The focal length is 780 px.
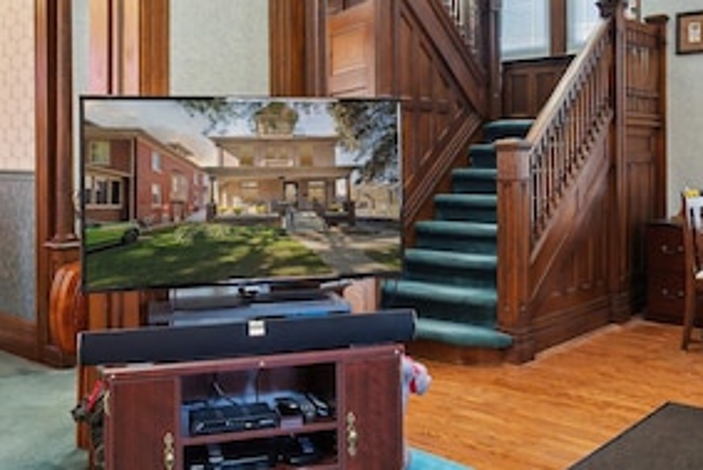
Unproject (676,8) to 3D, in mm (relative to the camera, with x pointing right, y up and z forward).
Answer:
(2518, 1756, 5903)

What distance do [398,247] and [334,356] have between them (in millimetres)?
461

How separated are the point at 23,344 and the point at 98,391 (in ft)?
8.04

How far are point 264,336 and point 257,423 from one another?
26 cm

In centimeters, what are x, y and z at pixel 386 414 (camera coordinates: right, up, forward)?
(11, -54, 245)

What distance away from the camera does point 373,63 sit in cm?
529

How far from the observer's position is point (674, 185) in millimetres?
6035

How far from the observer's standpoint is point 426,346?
4.66 metres

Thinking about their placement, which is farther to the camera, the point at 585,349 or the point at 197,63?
the point at 585,349

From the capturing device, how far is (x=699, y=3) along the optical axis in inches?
228

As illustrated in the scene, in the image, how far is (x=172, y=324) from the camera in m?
2.34

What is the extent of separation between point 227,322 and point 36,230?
8.78 feet

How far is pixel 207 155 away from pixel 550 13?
5.29 meters

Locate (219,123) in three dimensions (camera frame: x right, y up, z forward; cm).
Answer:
(-41, 35, 241)

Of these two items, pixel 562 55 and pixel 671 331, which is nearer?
pixel 671 331

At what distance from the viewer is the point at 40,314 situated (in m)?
4.56

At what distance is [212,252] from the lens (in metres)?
2.45

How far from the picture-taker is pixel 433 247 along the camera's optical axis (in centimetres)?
541

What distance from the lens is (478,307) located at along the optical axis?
4.66 m

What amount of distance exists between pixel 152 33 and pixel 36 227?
7.24 ft

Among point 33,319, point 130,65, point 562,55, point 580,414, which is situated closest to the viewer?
point 130,65

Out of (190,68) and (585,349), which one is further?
(585,349)

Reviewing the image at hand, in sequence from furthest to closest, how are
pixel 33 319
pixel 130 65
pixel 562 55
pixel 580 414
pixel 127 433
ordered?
pixel 562 55
pixel 33 319
pixel 580 414
pixel 130 65
pixel 127 433
